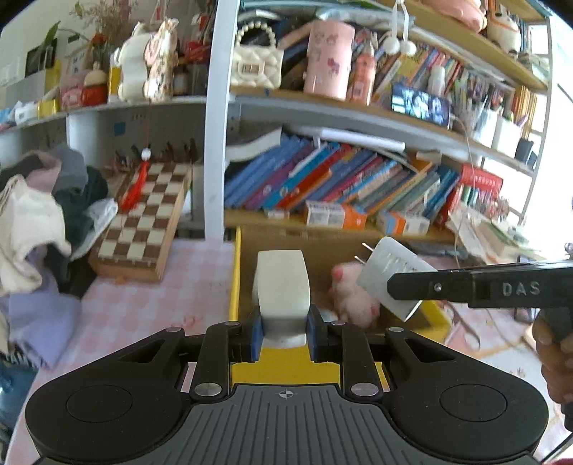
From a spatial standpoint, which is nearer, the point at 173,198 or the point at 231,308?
the point at 231,308

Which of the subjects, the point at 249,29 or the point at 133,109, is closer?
the point at 249,29

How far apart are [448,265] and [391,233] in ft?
0.59

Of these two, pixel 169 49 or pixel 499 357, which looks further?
pixel 169 49

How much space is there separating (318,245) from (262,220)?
228mm

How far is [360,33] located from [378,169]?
33.9 cm

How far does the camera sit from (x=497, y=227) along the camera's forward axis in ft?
1.82

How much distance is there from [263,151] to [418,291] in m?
0.52

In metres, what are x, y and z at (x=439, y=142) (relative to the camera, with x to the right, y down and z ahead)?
(0.492, -0.338, 0.719)

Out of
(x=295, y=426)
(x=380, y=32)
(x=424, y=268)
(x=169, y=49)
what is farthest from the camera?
(x=380, y=32)

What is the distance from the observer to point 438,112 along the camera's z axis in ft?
1.61

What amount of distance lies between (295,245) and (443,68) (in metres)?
0.56

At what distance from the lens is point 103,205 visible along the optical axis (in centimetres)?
44.1

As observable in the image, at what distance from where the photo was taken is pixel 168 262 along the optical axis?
48.6 centimetres

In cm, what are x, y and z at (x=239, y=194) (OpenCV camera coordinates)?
(-11.5, -12.6, 62.5)

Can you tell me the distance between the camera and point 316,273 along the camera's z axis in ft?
1.44

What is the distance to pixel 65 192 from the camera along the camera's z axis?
0.38 meters

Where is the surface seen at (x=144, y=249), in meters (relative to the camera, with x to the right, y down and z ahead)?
(-0.246, 0.004, 0.414)

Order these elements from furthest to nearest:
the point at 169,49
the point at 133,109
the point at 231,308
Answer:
the point at 133,109 → the point at 169,49 → the point at 231,308

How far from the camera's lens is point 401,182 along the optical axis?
25.15 inches

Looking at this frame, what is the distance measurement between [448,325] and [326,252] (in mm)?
225

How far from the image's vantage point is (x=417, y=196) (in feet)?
2.17

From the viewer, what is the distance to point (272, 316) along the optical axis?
0.424 ft
